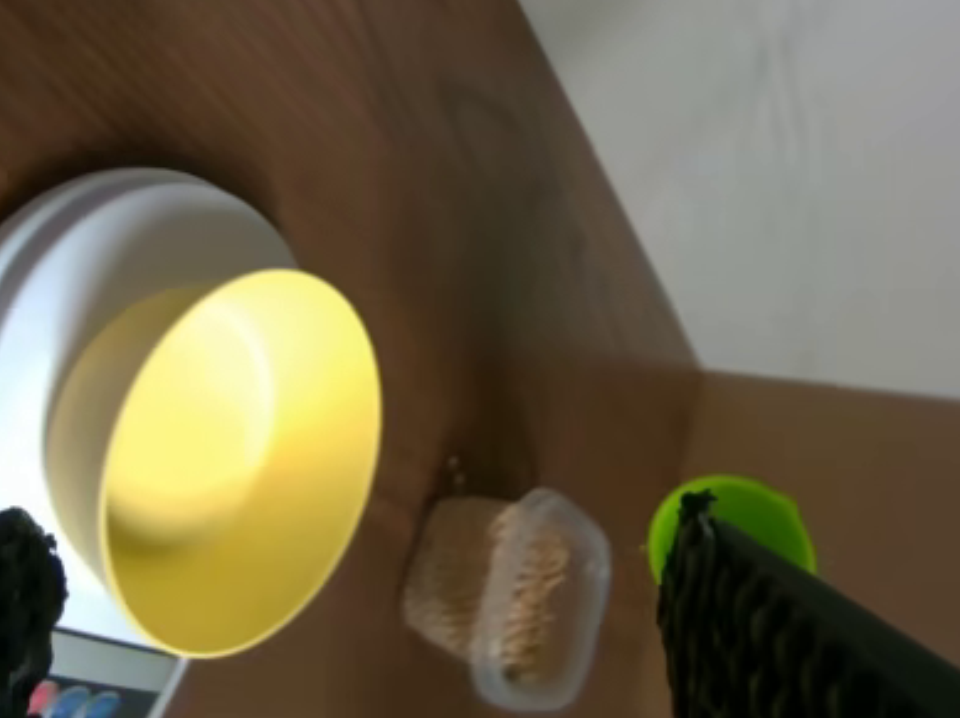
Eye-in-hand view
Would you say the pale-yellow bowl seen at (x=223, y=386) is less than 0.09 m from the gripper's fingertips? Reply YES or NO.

NO

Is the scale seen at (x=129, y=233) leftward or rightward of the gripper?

Left

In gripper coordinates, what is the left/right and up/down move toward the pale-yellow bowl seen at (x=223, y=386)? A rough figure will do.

Left: 0.05 m, down: 0.09 m

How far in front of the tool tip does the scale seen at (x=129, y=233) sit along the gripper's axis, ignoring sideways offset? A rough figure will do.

0.17 m

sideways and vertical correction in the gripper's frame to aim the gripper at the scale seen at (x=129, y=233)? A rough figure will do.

Left: 0.08 m, down: 0.03 m

